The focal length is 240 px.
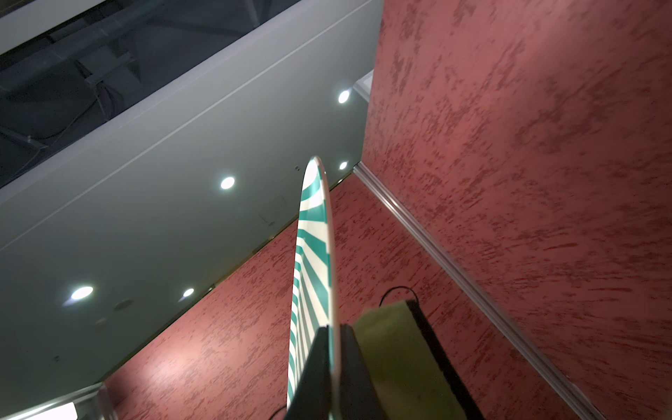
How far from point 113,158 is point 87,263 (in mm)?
921

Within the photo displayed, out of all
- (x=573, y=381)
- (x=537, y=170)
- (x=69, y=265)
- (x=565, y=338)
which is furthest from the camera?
(x=69, y=265)

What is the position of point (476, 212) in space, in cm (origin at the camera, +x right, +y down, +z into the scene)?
(32.2, 1.4, 52.4)

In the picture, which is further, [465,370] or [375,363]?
[465,370]

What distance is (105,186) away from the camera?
4.750 ft

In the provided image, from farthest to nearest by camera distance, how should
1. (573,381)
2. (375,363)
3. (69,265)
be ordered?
(69,265) > (573,381) > (375,363)

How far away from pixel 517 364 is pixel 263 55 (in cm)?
190.4

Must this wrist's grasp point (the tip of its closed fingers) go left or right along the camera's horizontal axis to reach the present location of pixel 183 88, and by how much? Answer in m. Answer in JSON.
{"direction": "left", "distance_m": 0.865}

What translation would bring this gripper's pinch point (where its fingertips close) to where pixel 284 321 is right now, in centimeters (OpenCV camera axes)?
(-14.8, 28.8, 64.1)

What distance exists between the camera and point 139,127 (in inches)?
53.35

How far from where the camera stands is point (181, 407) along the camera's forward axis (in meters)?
0.675

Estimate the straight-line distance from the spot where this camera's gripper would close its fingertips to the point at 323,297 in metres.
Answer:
0.016

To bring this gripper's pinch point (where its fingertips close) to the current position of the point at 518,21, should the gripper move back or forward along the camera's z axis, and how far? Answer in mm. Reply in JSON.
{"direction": "forward", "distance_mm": 173}

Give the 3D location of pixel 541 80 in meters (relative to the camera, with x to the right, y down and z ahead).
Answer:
(0.253, -0.141, 0.284)

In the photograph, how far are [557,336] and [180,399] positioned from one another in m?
1.016

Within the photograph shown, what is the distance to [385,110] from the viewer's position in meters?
0.557

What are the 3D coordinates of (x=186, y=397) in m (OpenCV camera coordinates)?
(-0.421, 0.519, 0.682)

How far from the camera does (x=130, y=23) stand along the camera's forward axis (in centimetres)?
119.1

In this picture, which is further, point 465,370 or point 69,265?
point 69,265

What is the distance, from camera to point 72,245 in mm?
1564

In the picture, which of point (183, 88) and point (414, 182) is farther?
point (183, 88)

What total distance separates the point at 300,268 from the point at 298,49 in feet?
6.242

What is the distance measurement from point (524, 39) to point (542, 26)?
0.020 meters

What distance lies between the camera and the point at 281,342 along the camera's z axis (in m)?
0.718

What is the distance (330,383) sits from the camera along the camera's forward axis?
7.3 centimetres

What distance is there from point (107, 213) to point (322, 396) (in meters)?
2.136

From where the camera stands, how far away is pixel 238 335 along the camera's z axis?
2.392ft
